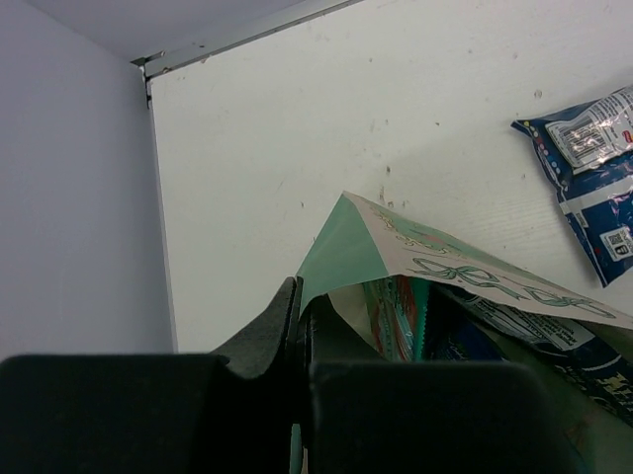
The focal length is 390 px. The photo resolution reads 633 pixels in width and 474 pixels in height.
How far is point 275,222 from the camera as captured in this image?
18.59 inches

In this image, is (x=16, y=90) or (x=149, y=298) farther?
(x=149, y=298)

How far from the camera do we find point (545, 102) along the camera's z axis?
1.239 feet

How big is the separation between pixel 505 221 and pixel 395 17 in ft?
0.85

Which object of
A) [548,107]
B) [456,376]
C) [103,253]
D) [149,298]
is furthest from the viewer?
[149,298]

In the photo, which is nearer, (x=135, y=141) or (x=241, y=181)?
(x=241, y=181)

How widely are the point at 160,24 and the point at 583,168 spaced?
51.9 centimetres

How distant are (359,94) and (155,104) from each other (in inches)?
11.68

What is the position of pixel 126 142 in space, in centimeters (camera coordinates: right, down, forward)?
(-27.8, -13.8, 54.1)

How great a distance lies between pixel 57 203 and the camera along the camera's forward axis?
0.43 metres

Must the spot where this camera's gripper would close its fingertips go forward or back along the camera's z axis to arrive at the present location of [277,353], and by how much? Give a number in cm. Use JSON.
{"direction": "back", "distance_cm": 6.8}

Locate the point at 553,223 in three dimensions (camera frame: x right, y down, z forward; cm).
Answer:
(22.4, -1.6, 37.2)

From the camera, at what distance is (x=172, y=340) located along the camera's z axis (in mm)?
527

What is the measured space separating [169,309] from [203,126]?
256 millimetres

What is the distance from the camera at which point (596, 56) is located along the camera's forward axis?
14.36 inches

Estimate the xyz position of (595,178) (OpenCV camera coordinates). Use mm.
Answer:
(232, -53, 324)

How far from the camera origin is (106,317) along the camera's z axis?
1.539 ft

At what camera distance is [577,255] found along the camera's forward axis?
1.194ft

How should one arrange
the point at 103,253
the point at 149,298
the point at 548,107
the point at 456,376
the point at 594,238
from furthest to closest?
the point at 149,298 → the point at 103,253 → the point at 548,107 → the point at 594,238 → the point at 456,376

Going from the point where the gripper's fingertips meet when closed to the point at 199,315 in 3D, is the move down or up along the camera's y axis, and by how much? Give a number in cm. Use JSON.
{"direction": "down", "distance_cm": 7.5}

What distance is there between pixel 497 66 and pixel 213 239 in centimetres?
38.4

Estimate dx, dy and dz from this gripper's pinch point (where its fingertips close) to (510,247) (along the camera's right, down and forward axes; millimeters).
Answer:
(196, -17, 235)

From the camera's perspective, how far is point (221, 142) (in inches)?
19.79

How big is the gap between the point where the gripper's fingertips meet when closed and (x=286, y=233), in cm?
32.3

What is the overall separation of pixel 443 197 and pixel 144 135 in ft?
1.45

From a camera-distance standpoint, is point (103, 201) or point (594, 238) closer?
point (594, 238)

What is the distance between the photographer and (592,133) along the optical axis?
0.32 meters
